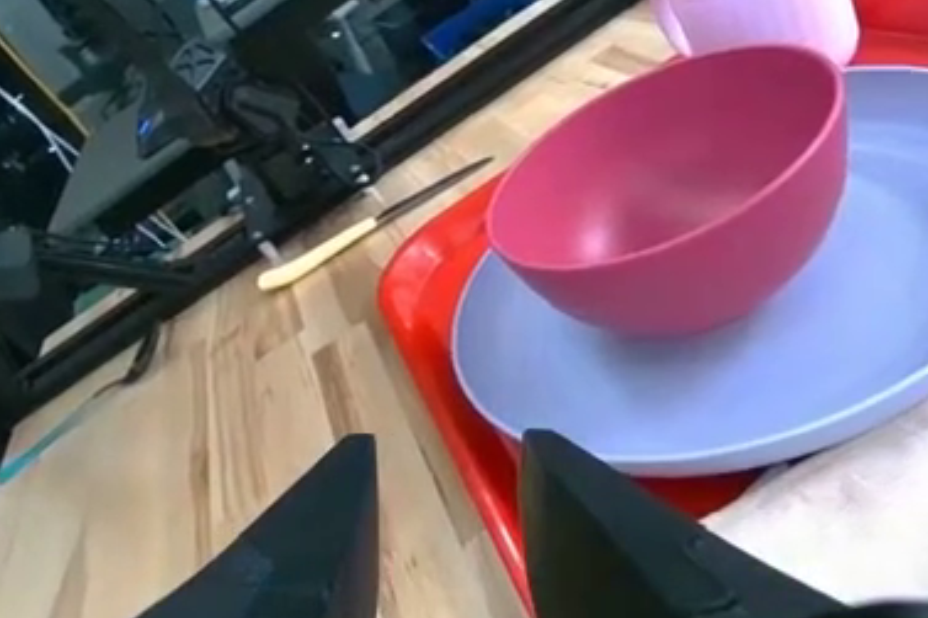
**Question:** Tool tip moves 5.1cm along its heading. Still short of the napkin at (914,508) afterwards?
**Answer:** Yes.

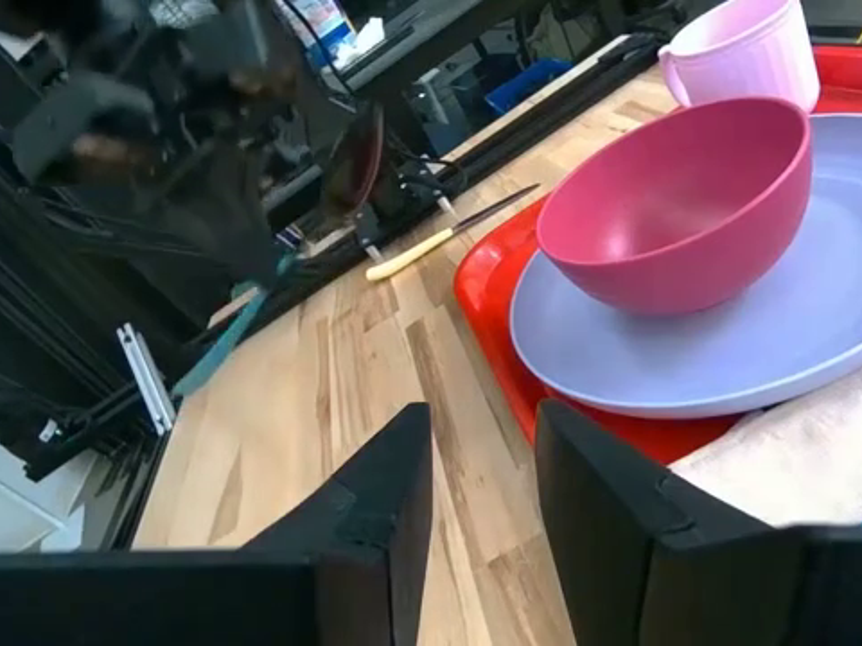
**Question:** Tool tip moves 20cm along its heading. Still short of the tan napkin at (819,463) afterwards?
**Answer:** No.

